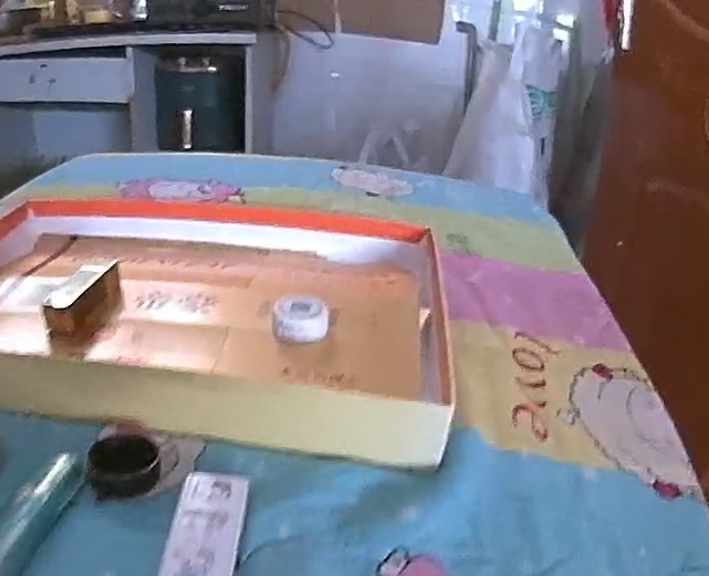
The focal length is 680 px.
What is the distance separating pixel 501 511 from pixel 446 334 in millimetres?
97

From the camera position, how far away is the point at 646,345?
935 mm

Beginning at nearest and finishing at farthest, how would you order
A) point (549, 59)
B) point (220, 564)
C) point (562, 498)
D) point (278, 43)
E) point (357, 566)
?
point (220, 564) < point (357, 566) < point (562, 498) < point (549, 59) < point (278, 43)

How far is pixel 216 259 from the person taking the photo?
462mm

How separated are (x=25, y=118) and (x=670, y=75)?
1896mm

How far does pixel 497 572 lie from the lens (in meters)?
0.235

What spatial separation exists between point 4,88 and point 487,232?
166.2 centimetres

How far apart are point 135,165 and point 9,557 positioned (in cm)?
58.6

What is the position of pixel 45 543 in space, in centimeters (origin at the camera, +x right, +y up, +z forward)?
(-11.0, -9.0, 21.4)

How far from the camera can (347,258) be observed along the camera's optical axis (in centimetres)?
48.0

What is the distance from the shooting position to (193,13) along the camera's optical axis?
1.675 metres

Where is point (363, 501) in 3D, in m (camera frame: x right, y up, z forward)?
(0.005, -0.082, 0.258)

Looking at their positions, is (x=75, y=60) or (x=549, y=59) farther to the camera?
(x=75, y=60)

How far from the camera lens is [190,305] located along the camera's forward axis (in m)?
0.383

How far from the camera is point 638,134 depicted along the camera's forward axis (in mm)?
1013

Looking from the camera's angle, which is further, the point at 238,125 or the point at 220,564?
the point at 238,125

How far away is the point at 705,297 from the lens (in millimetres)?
778

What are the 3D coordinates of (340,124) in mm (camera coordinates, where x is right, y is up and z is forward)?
(-24, 546, 2241)

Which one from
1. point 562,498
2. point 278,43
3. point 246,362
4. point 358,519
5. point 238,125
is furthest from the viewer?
point 278,43

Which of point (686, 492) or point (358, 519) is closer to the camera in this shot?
point (358, 519)

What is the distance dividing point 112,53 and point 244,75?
368 mm

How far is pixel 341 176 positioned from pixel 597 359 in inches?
14.87

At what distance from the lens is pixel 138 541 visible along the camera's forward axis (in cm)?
22.3
